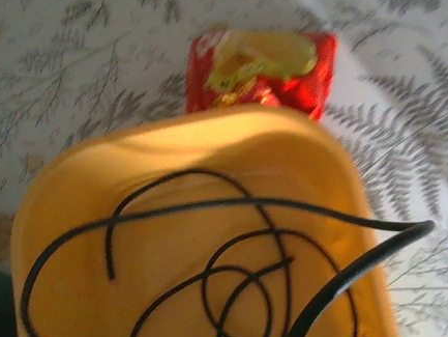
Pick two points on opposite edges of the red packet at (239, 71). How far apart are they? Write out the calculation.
True size ~ 8.5 cm
Endpoints: (189, 69), (331, 77)
Size in the image = sqrt((331 - 189)**2 + (77 - 69)**2) = 142 px
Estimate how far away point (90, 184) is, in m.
0.208
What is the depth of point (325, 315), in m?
0.232
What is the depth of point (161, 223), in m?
0.244
